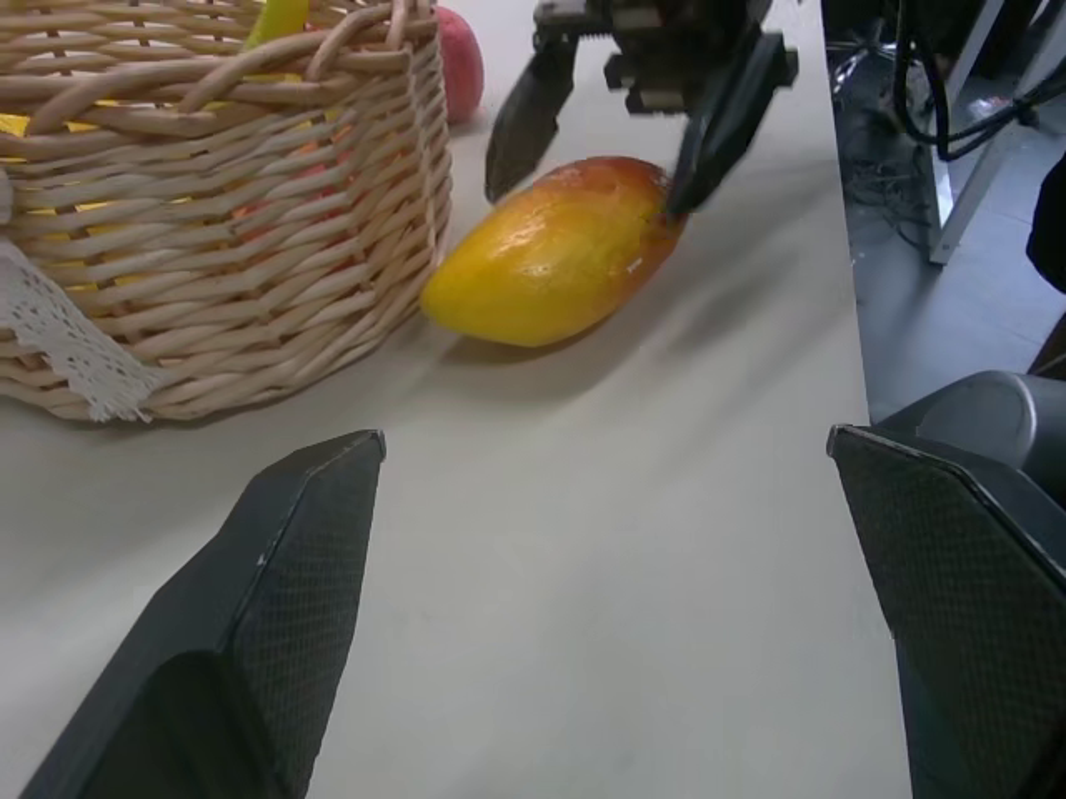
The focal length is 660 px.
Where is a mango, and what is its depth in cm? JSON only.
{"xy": [568, 248], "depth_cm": 21.8}
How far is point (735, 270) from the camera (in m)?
0.289
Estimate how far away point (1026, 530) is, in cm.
6.4
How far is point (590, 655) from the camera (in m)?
0.170
